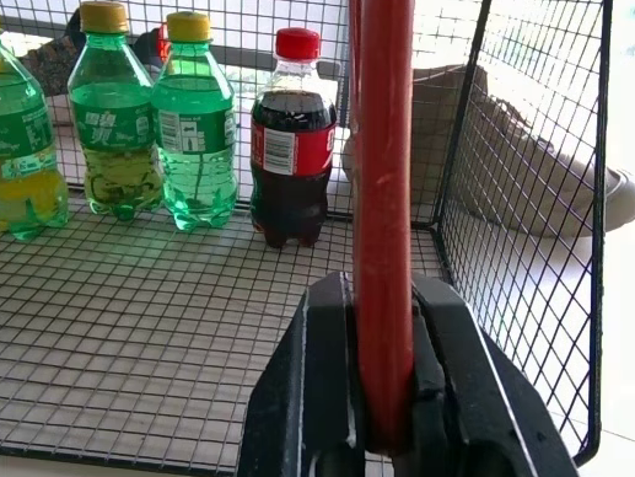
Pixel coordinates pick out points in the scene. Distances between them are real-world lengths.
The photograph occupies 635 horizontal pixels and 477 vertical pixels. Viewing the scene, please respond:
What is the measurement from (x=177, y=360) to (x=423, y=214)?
0.804 ft

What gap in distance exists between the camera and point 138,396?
0.812 ft

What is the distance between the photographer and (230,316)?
30.8cm

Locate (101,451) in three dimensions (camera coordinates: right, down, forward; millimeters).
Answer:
(-98, 97, 218)

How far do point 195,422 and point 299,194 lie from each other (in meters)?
0.169

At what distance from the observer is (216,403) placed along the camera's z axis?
0.248 metres

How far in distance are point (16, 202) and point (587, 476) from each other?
1.297 ft

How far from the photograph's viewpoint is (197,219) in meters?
0.380

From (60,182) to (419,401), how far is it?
0.378m

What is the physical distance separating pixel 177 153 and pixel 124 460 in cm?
21.1

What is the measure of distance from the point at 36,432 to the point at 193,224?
19.1 centimetres

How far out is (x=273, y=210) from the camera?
35.7 cm

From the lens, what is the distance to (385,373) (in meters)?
0.062

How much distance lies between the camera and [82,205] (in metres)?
0.408

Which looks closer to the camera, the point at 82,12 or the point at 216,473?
the point at 216,473

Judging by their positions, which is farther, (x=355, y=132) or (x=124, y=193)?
(x=124, y=193)

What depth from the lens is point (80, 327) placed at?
0.286m

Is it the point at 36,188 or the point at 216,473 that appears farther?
the point at 36,188

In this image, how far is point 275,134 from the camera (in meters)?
0.325

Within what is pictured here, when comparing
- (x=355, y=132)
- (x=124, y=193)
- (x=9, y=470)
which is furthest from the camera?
(x=124, y=193)

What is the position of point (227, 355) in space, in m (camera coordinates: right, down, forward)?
(-0.051, 0.068, 0.278)

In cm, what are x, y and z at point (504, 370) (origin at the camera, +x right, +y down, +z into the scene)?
(2.5, 1.8, 6.6)

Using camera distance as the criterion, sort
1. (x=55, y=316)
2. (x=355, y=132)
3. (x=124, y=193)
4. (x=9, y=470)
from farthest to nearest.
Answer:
(x=124, y=193) → (x=55, y=316) → (x=9, y=470) → (x=355, y=132)
